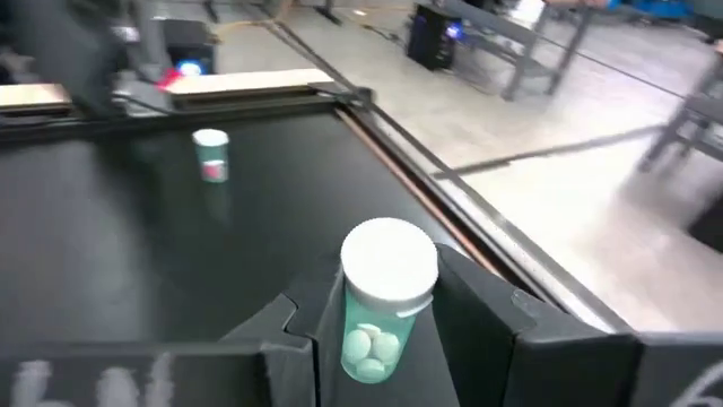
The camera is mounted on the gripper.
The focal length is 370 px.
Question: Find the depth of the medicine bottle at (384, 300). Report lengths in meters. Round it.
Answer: 0.09m

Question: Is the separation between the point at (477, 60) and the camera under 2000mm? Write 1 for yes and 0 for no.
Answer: 0

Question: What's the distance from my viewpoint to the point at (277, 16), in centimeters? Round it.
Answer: 400cm

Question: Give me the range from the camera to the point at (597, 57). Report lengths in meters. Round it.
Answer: 4.07m

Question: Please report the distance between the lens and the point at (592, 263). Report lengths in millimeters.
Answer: 1669mm

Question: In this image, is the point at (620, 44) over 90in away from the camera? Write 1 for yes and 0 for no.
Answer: 1

